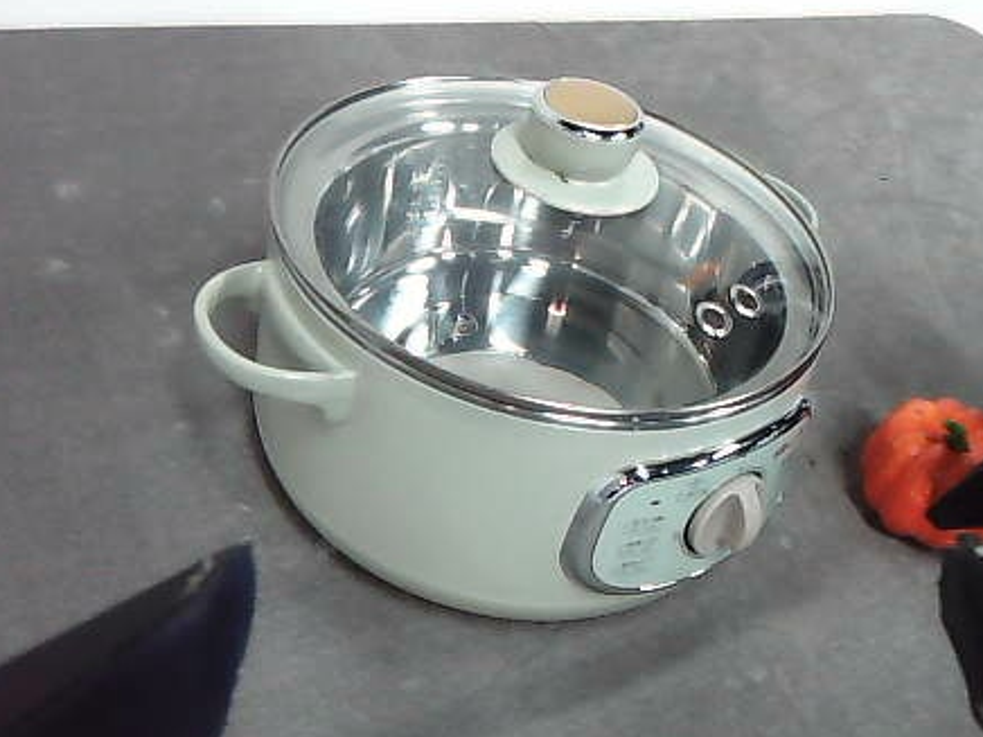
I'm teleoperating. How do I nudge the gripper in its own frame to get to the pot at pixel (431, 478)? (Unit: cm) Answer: left: 6.2 cm / down: 9.6 cm / forward: 21.8 cm
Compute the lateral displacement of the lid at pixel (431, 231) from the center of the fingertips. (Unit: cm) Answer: left: 8.3 cm
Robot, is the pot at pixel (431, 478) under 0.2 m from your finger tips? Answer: no
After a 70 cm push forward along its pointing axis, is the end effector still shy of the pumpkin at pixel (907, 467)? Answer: no
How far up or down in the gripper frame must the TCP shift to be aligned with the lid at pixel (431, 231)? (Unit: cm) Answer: down: 4.1 cm
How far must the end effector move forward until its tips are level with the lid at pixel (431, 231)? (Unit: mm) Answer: 377 mm
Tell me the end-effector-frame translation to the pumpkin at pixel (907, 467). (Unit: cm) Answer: right: 15.2 cm / down: 15.5 cm / forward: 34.7 cm
